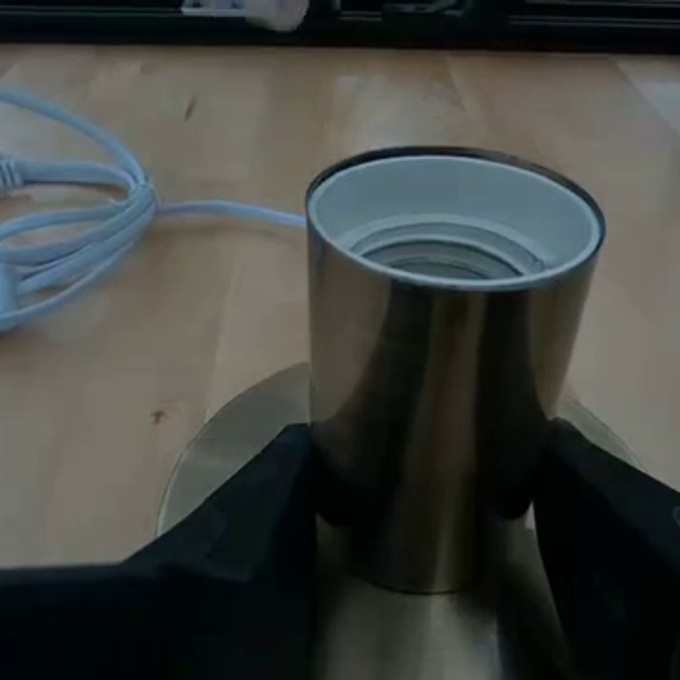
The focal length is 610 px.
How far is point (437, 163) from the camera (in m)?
0.093
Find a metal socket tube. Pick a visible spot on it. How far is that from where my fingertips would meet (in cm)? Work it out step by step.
Where the fingertips would meet: at (427, 452), depth ≈ 11.0 cm
Metal socket tube: at (456, 235), depth ≈ 9.1 cm
Ahead = object depth − fingertip depth = 9.1 − 11.0 = -1.9 cm
Right of the fingertips ≈ 0.3 cm
Down from the fingertips ≈ -3.6 cm
Straight-line distance = √(ahead² + right² + down²) = √((-1.9)² + 0.3² + (-3.6)²) = 4.1 cm
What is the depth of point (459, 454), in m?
0.081
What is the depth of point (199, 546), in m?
0.064
